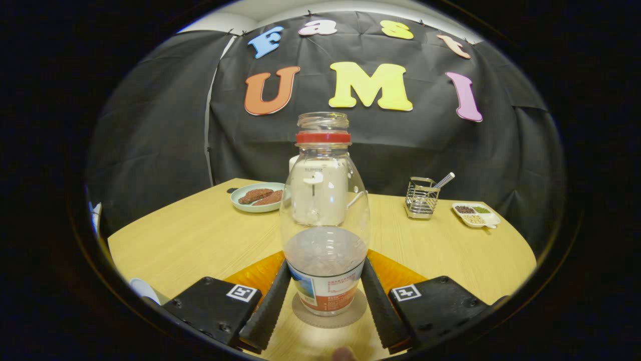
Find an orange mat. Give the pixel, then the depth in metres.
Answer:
[261, 273], 0.094 metres

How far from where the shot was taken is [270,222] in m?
0.370

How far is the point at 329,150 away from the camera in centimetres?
9.2

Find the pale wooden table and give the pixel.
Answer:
(200, 235)

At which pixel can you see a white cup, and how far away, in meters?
(320, 193), 0.090 meters

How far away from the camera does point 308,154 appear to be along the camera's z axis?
0.308ft

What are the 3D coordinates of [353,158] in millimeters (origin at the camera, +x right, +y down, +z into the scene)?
(108, -123, 609)

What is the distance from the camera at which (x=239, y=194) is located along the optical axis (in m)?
0.506

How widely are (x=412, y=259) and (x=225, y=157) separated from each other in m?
0.995

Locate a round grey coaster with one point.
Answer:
(330, 322)

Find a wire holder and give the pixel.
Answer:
(420,198)

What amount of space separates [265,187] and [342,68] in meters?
0.665

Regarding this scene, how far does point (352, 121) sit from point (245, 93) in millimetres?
636

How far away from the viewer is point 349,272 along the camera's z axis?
9.6 centimetres

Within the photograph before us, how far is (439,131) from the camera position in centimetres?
48.6

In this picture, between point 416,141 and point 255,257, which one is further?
point 416,141

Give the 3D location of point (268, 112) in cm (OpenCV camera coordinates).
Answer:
(-27.2, -40.6, 67.4)

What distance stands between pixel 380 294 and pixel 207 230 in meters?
0.409

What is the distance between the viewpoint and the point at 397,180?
0.589 m

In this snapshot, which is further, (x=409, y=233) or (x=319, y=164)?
(x=409, y=233)

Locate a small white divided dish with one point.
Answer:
(475, 213)

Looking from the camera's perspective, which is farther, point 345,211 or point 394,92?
point 394,92

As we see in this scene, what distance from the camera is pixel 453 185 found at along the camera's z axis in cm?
52.7
